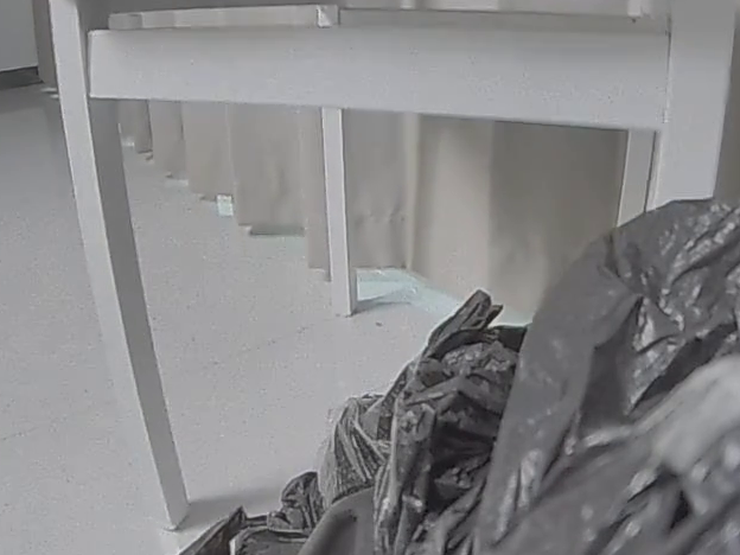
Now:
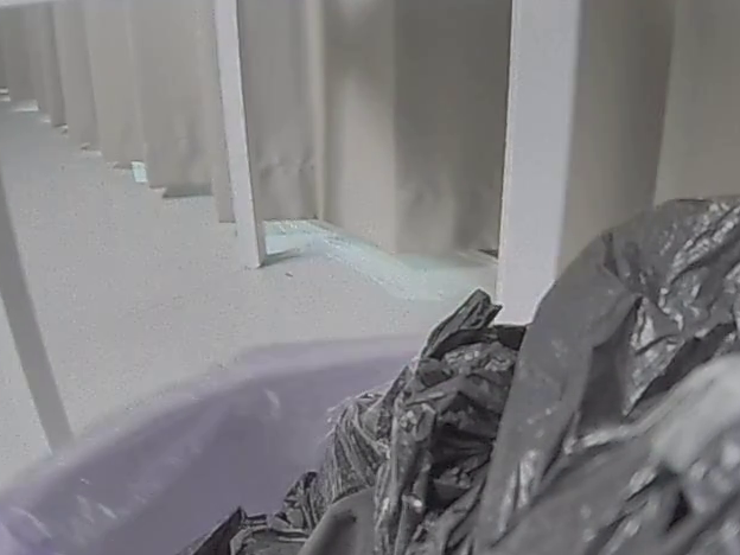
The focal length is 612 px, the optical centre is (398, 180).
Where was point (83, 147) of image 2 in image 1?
[169, 175]
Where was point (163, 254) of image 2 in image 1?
[254, 294]
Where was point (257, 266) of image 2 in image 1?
[349, 313]
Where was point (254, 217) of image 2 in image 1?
[348, 265]
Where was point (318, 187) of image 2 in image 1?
[408, 237]
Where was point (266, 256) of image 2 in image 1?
[357, 303]
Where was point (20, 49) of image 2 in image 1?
hidden
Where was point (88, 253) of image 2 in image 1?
[181, 289]
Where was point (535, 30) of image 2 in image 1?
[673, 169]
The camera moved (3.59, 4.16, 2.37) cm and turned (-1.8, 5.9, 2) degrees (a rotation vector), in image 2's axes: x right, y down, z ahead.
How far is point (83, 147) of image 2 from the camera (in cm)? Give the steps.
In image 1: (169, 175)
Lens distortion: too large to triangulate
Estimated depth: about 123.3 cm
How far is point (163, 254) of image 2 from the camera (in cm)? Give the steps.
In image 1: (254, 294)
Lens distortion: too large to triangulate
Estimated depth: about 78.5 cm
